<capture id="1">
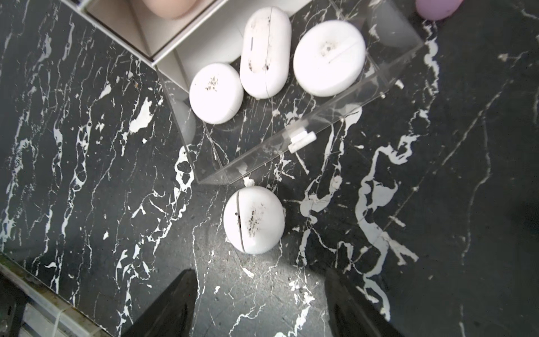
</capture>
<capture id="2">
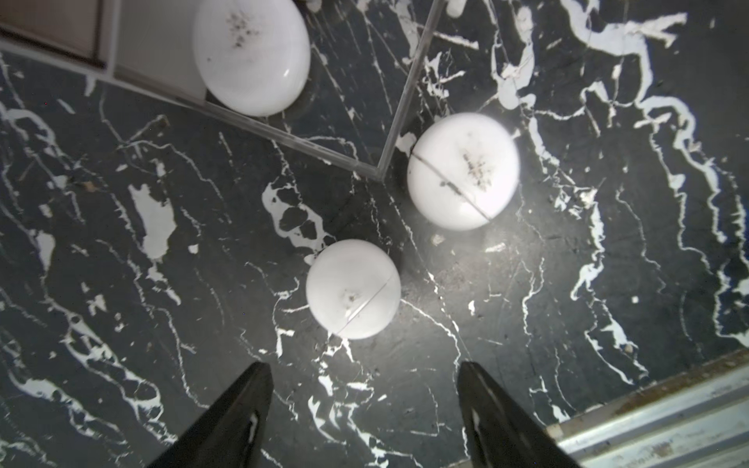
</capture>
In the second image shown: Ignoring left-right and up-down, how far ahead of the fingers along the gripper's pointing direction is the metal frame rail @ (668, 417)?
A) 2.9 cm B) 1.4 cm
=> A)
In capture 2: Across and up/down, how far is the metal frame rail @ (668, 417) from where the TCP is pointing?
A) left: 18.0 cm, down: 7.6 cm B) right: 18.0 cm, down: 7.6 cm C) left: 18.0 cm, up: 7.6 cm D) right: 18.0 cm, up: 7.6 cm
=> B)
